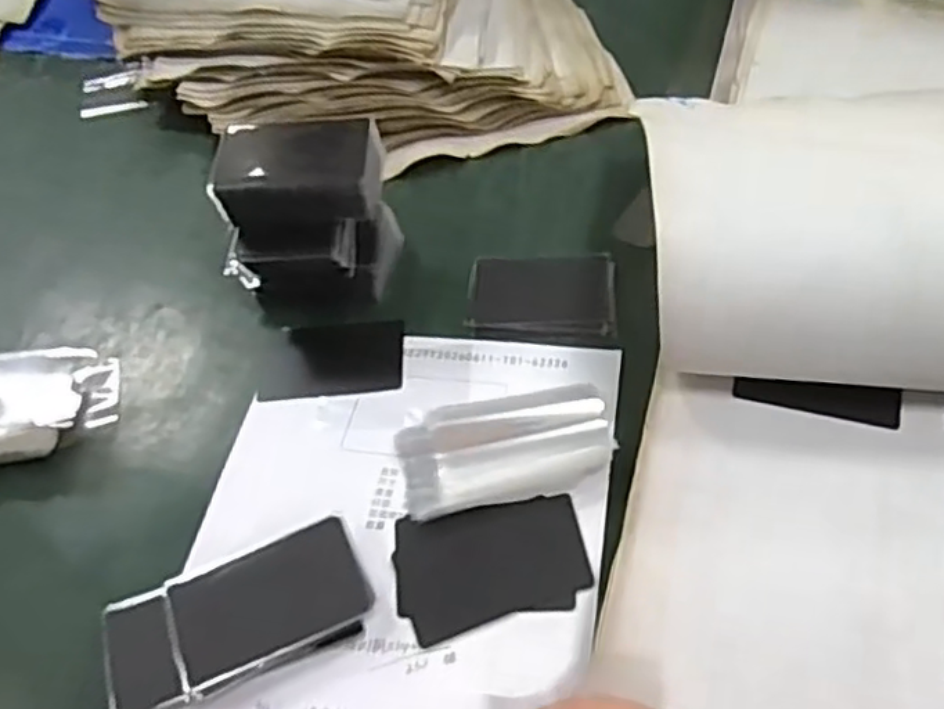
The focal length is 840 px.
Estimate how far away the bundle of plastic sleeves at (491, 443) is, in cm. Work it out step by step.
Opposite edges: (399, 470), (613, 428)
Physical size: about 11.9 cm
Apparent size = sqrt((613 - 399)^2 + (470 - 428)^2) = 218 px
Depth = focal length * physical size / apparent size = 840 * 11.9 / 218 = 45.9 cm
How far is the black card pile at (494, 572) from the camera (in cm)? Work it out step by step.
Opposite edges: (395, 589), (583, 539)
Physical size: about 9.8 cm
Apparent size = sqrt((583 - 395)^2 + (589 - 539)^2) = 195 px
Depth = focal length * physical size / apparent size = 840 * 9.8 / 195 = 42.2 cm
